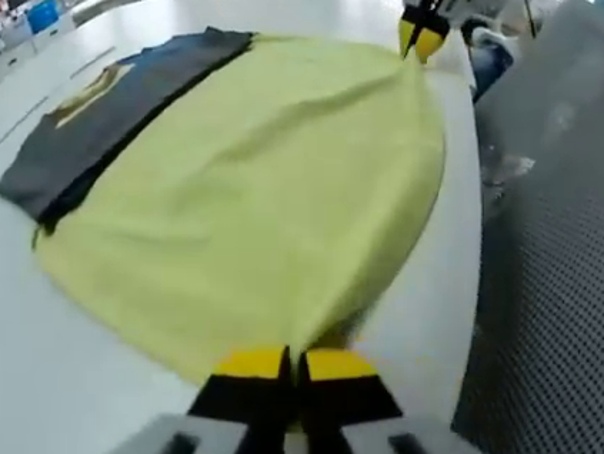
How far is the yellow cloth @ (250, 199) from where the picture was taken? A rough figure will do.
About 0.17 m.
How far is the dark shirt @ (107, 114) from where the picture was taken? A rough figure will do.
About 0.24 m.
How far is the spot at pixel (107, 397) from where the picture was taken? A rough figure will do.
About 0.11 m.
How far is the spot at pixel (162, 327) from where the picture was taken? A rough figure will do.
About 0.13 m.
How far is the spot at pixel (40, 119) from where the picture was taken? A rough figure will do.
About 0.26 m.
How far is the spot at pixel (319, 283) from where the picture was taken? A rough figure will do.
About 0.14 m.
